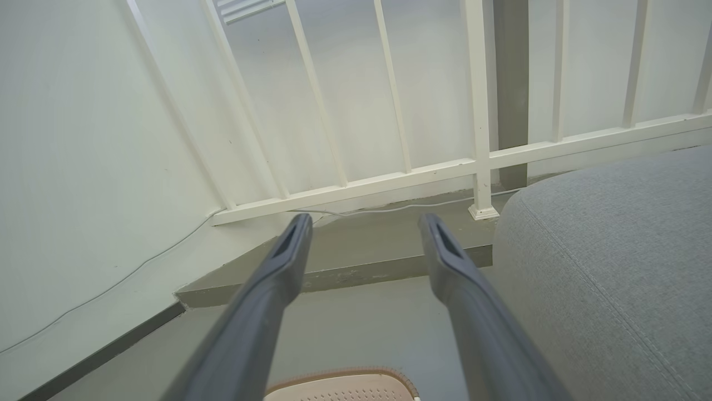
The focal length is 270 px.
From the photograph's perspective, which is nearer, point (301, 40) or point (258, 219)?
point (301, 40)

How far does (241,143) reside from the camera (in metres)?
0.911

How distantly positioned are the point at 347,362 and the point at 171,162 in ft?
2.411

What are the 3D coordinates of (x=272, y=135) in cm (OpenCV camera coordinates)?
(-30.6, -23.6, 100.0)

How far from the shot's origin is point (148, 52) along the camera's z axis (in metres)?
0.696

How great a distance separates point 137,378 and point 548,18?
1495 mm

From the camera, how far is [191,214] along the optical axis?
0.856 metres

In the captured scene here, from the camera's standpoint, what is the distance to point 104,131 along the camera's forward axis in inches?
26.96

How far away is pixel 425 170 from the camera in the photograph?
0.776m

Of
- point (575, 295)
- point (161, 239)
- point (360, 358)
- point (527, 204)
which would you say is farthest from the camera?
point (161, 239)

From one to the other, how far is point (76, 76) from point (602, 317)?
42.26 inches

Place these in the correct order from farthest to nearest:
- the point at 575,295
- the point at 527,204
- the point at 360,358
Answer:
the point at 360,358
the point at 527,204
the point at 575,295

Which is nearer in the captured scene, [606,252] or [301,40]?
[606,252]

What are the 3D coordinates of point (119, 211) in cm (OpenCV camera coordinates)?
(-66.1, 3.4, 73.8)

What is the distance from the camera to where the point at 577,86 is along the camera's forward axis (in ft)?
2.328

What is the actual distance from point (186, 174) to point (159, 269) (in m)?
0.310

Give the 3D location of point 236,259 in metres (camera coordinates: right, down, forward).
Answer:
(-0.428, 0.215, 0.969)

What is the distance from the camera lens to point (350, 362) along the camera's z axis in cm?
59.9

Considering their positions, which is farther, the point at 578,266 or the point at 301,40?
the point at 301,40

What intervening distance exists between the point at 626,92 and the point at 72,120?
140.3cm

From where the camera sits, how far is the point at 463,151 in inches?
39.05

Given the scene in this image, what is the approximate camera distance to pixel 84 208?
27.17 inches

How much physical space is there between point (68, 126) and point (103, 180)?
15.0 centimetres
